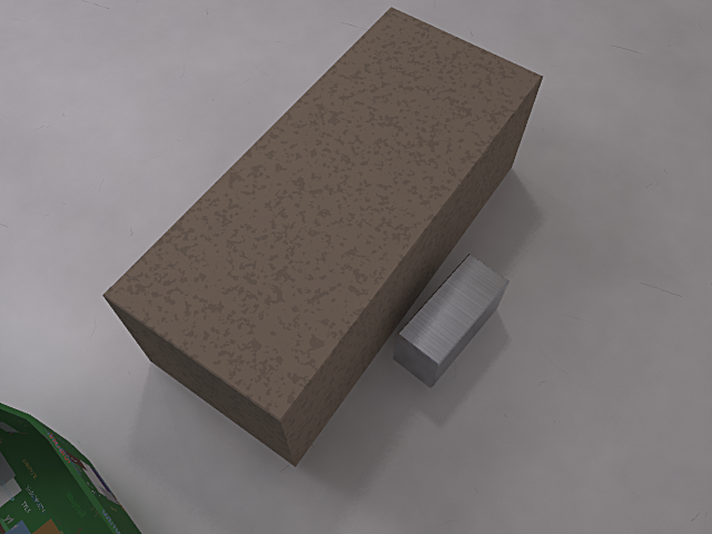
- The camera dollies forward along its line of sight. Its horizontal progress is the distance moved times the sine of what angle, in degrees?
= 30
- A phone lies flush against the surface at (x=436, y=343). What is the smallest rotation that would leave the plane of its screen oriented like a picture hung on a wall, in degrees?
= 90
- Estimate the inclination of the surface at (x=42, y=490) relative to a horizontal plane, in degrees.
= 0
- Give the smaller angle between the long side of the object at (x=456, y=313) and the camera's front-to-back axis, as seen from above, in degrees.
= 40
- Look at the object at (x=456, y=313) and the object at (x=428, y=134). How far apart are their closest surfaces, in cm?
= 0.9
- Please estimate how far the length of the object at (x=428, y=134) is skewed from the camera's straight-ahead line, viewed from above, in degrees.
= 34
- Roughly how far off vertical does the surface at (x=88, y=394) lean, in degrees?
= 90
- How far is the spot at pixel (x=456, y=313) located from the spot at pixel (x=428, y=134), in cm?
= 10.0
